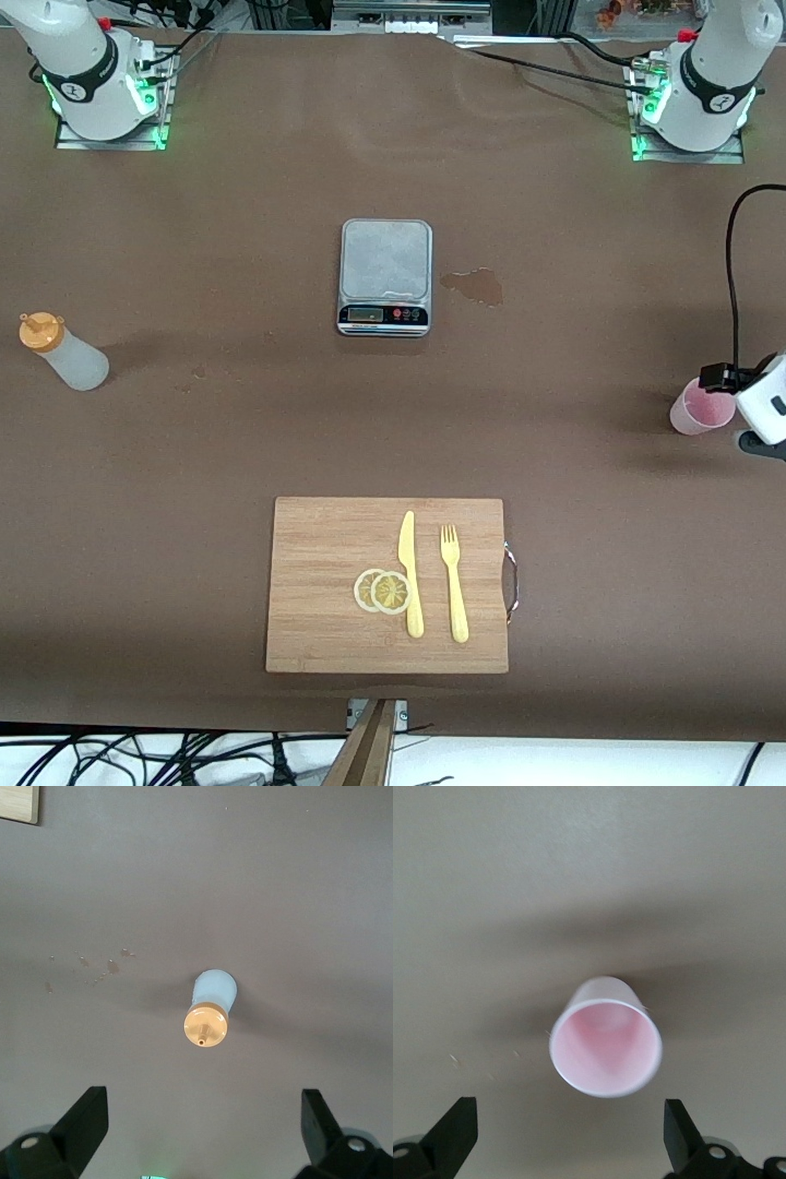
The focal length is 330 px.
Input: How far forward is the bottle at (208,1009), measured from the fingertips along where the gripper points, in mm? Format: JSON
Output: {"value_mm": 237}
